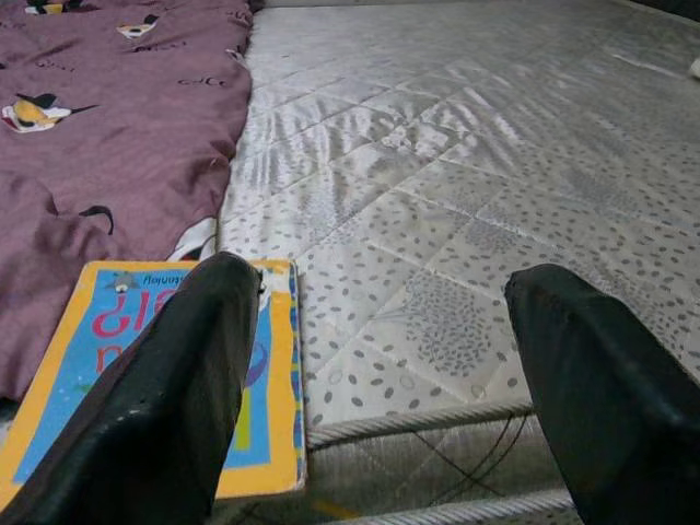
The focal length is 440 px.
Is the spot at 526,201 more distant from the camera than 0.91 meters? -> No
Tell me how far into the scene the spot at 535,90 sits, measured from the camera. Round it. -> 76 centimeters
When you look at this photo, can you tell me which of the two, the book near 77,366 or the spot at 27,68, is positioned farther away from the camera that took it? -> The spot at 27,68
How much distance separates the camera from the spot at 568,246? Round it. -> 42 centimeters
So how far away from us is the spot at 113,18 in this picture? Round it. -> 103 centimeters
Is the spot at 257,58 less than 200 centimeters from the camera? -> Yes
